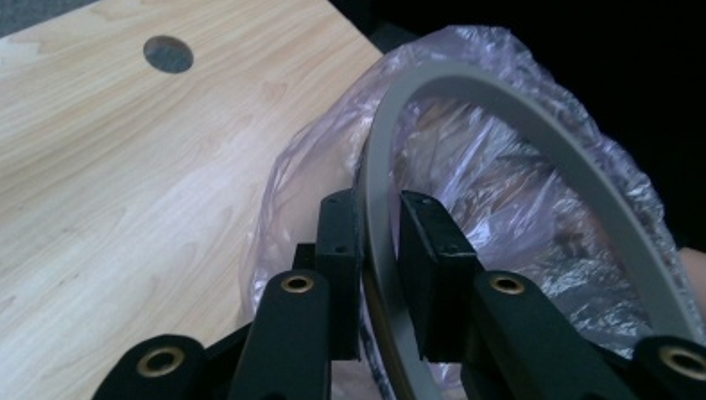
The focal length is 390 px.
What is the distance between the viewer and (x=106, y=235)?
318 millimetres

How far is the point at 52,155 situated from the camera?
0.322 metres

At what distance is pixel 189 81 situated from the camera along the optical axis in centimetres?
40.7

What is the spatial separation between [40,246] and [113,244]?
5.0 centimetres

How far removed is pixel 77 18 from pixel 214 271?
0.946ft

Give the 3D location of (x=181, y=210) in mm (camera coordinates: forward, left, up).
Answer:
(353, 157, -10)

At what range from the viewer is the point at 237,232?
36.9 centimetres

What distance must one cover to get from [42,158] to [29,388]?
0.585ft

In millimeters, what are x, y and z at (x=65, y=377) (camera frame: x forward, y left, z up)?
(272, 207, -128)

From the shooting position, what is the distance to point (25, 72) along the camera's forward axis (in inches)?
13.29

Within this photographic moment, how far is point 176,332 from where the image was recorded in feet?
1.032

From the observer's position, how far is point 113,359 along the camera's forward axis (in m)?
0.288

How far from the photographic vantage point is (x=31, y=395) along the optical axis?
260 millimetres

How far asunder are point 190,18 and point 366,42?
23.8cm

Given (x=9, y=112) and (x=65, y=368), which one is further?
(x=9, y=112)

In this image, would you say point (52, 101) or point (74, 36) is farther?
point (74, 36)

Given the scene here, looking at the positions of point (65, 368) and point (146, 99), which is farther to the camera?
point (146, 99)
